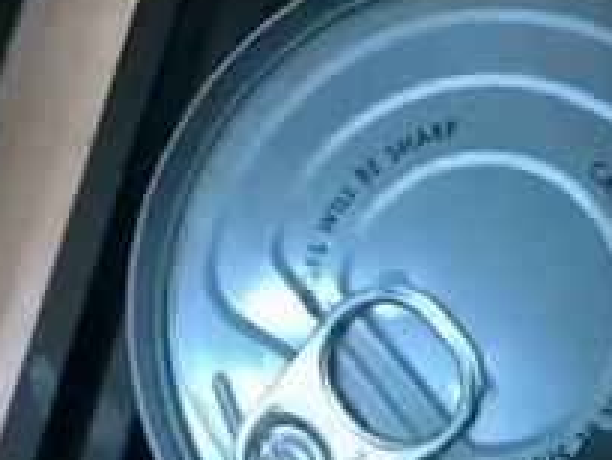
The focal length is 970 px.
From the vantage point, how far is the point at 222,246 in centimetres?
12.4

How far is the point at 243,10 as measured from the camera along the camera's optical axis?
149mm

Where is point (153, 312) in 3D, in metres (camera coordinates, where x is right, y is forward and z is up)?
(-0.018, 0.127, -0.010)

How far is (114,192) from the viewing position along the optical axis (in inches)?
5.95

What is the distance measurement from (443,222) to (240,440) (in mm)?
35

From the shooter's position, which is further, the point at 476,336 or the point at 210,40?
the point at 210,40

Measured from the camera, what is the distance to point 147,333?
12.7 centimetres

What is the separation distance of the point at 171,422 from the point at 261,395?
12 millimetres

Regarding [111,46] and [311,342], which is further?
[111,46]

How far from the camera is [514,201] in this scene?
0.111 m

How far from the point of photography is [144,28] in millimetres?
154

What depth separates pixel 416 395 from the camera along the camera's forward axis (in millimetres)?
111

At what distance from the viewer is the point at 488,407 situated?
108 millimetres

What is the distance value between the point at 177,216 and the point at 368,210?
0.081 feet

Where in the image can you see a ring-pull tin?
[491,303]

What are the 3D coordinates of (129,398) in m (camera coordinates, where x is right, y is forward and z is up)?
(-0.024, 0.144, -0.024)

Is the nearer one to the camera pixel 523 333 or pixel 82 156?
pixel 523 333
